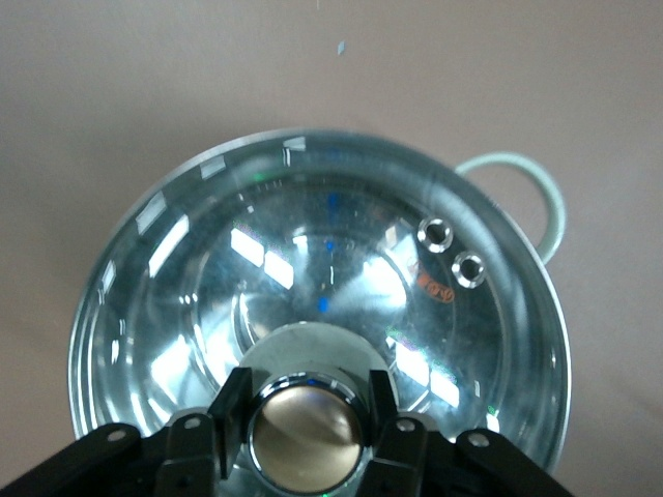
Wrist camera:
**Question:** Less than 10 cm from the camera: is that where the lid near <310, 270> is? Reply YES or NO.
**Answer:** NO

**Question:** How much distance separates the camera from the surface at <57, 367>?
**Answer:** I'd estimate 34.3 cm.

**Question:** Is the surface at <284, 167> nearer to the camera than the surface at <408, 245>, or the other way round?
**Answer:** The surface at <284, 167> is the nearer one.

**Question:** Tell me the distance from the viewpoint to the surface at <326, 325>.
**Answer:** I'd estimate 18.5 cm.

**Question:** Has the surface at <237, 252> got more than 50 cm of space between it and the camera? Reply YES or NO.
**Answer:** NO

**Question:** Give an estimate of the distance between the lid near <310, 270> and the surface at <431, 257>.
**Answer:** About 10.0 cm.

**Question:** Can you tell how far the surface at <431, 257> is from the camera?
**Answer:** It's roughly 22.8 cm from the lens.

